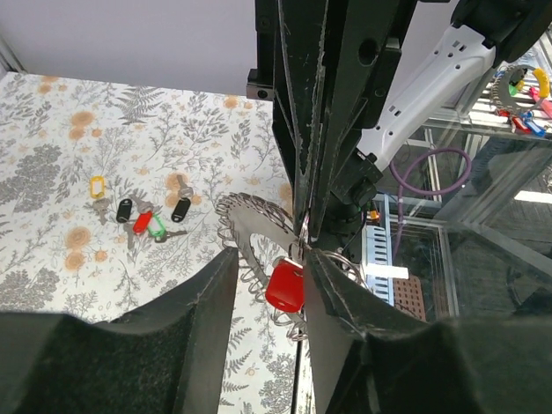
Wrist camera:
the depth at the point at <332, 364>?
7.5 cm
What's the extra depth of the point at <531, 144> beyond the red key at pixel <284, 288>?
51.1 cm
Going by depth from the camera, is the point at <277, 106> the nearer one relative to the point at <115, 33>?
yes
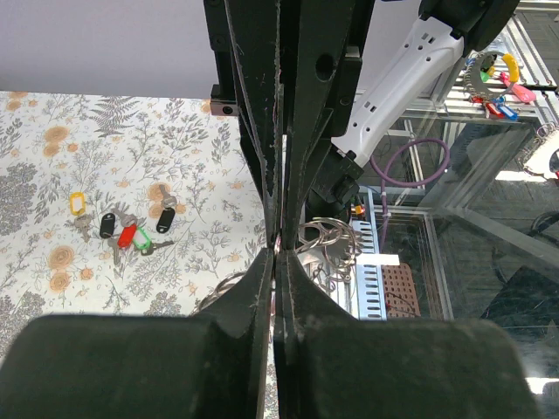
the depth at the point at <546, 342>?
48.0 cm
What's the extra depth of the point at <91, 101> beyond the point at <426, 49>?
29.9 cm
Going by depth from the camera, is the point at <330, 282> the nearer one relative to the point at <288, 220>?
no
